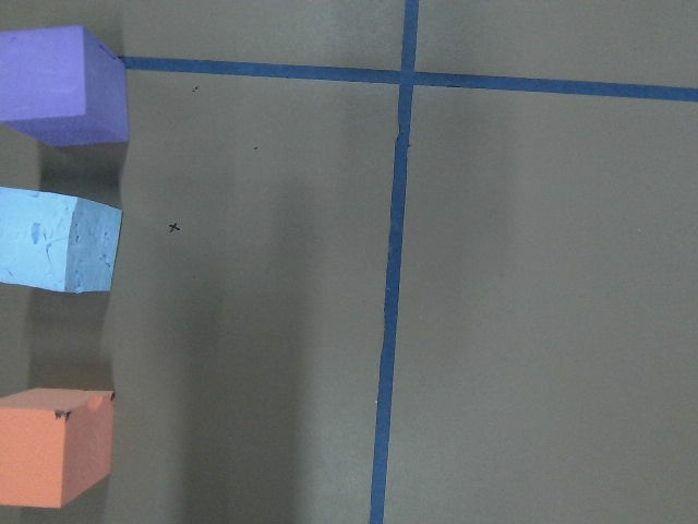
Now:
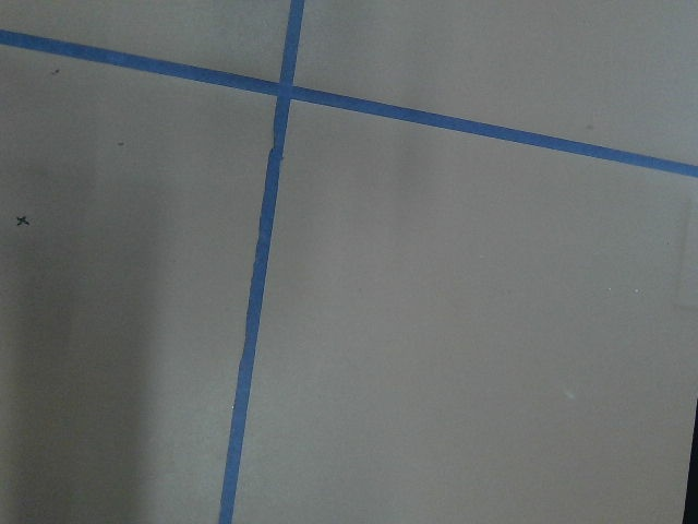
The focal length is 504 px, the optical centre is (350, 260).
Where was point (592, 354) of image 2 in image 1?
out of view
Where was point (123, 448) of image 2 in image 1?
[274, 443]
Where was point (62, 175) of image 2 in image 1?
[206, 182]
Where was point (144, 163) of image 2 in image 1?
[277, 163]
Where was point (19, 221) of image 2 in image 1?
[171, 227]
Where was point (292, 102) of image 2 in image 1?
[415, 87]
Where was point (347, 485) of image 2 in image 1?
[503, 486]
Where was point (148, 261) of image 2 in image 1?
[287, 258]
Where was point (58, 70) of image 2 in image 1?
[197, 86]
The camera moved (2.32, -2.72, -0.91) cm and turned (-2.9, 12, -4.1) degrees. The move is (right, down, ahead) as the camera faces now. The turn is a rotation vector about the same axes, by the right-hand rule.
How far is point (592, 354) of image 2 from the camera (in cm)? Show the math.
Match in image 1: out of view, so can't triangulate
Depth ≈ 44.1 cm
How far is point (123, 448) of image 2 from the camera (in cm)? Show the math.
Match in image 1: (274, 443)
Lens distortion: small
Corrected for the turn = (274, 443) rotated by (2.9, -12, 4.1) degrees = (150, 414)
Parallax in y = 414 - 448 = -34 px
Pixels from centre = 414 - 260 = 154 px
Depth = (focal length · move down - pixels from centre · move ahead) / parallax = (504 · (-2.72) - 154 · (-0.91)) / (-34) = (-1370.88 - (-140.14)) / (-34) = -1230.74 / (-34) = 36.2 cm
